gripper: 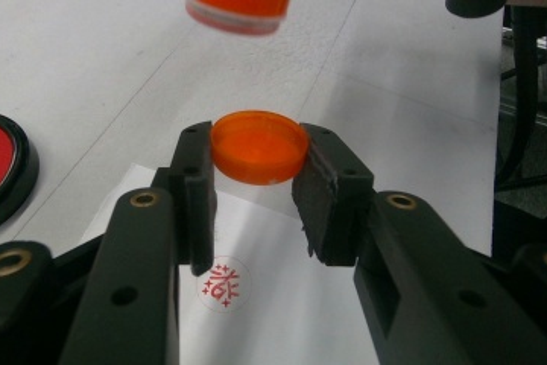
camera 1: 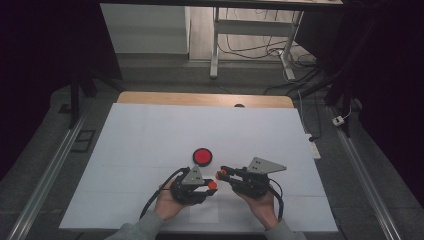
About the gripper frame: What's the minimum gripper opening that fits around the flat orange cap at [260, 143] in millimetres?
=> 24mm
